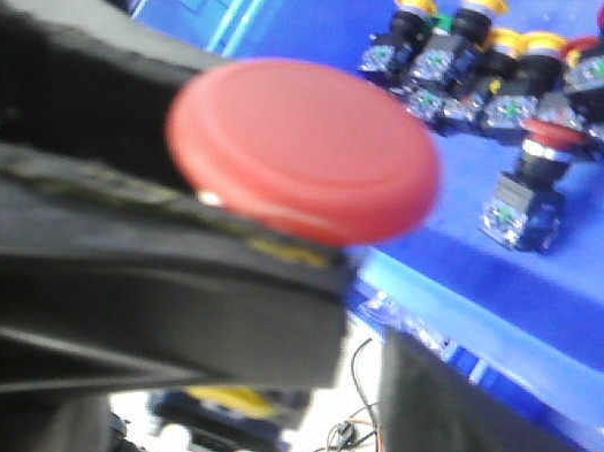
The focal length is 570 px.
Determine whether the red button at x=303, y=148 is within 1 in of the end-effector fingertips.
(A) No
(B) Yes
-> A
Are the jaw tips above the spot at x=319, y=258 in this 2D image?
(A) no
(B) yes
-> A
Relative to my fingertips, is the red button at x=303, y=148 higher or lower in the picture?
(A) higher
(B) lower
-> A
